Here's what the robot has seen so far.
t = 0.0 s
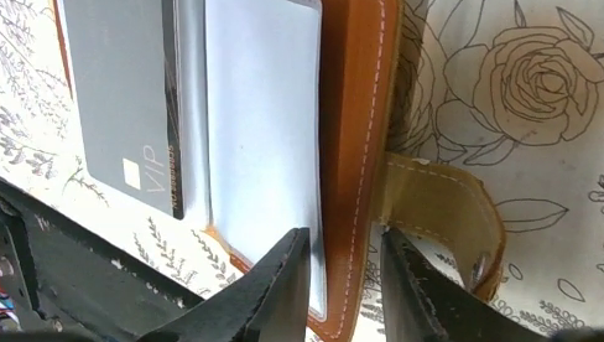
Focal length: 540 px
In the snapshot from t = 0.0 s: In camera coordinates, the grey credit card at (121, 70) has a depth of 18.8 centimeters.
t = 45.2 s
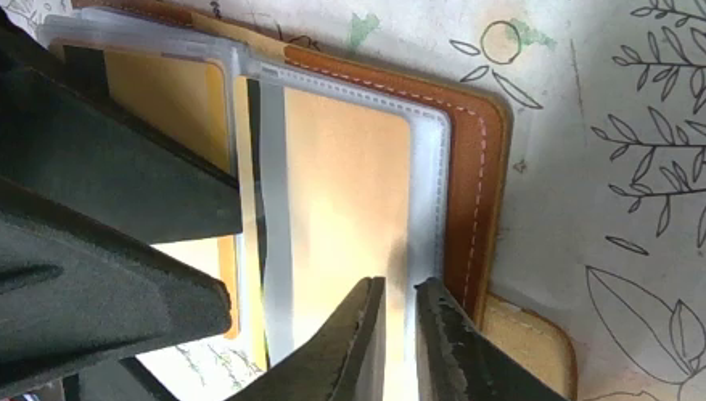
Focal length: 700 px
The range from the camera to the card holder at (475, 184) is 13.5 centimeters.
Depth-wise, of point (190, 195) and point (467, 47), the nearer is point (467, 47).
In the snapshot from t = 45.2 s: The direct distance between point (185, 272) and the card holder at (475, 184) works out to 6.4 centimeters.
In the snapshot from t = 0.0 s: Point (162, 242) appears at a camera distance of 23.9 centimeters.
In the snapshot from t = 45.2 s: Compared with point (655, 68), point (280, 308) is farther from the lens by 8.6 centimeters.
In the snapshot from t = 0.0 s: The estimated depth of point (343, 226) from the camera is 14.6 centimeters.
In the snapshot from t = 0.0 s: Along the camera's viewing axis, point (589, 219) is 11.1 centimeters out.
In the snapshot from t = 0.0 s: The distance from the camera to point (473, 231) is 12.8 centimeters.
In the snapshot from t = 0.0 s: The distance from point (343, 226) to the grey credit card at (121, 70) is 9.7 centimeters.
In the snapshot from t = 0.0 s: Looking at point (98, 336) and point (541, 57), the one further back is point (98, 336).
